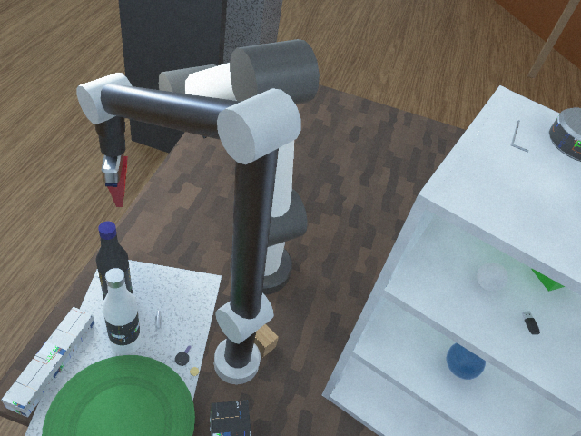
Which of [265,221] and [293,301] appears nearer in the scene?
[265,221]

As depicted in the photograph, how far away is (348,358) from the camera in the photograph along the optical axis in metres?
0.909

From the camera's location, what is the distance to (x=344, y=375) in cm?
106.2

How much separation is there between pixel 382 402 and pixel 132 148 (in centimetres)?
178.9

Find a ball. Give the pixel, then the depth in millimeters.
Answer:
(464,362), 847 millimeters

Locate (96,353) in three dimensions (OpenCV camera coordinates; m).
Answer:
(-0.382, 0.268, 1.027)

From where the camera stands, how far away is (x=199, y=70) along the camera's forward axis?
1113 mm

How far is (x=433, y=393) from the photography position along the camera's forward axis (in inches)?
33.86

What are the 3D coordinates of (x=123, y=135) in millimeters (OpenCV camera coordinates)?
(-315, -154, 979)

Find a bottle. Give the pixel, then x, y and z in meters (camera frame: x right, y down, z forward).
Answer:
(121,314), at (-0.302, 0.172, 0.930)

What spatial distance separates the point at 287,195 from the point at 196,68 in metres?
0.352

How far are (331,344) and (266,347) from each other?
156 millimetres

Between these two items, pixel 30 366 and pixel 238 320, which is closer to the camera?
pixel 238 320

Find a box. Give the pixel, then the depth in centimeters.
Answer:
[48, 362], 96.2 centimeters

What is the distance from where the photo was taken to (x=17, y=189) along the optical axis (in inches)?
84.50

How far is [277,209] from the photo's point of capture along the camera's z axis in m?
1.026

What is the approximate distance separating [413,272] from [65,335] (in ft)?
2.201

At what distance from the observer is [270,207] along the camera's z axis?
0.717 metres

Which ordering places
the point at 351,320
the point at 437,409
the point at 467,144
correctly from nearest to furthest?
the point at 467,144 < the point at 437,409 < the point at 351,320

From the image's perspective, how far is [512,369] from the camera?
69.6cm

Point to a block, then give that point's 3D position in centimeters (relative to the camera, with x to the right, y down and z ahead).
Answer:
(265,340), at (-5.1, 24.7, 105.6)
